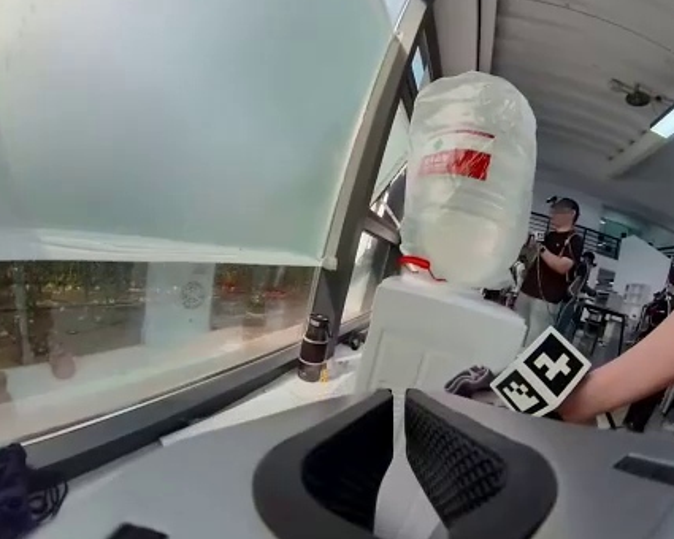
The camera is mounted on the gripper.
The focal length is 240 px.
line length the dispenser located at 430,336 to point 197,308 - 0.631 metres
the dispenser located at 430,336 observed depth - 0.380 metres
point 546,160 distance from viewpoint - 2.126 metres
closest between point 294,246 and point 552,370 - Point 552,370
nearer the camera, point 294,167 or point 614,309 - Point 294,167
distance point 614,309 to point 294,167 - 4.485 metres
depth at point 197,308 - 0.670 metres
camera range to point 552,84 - 1.294 metres
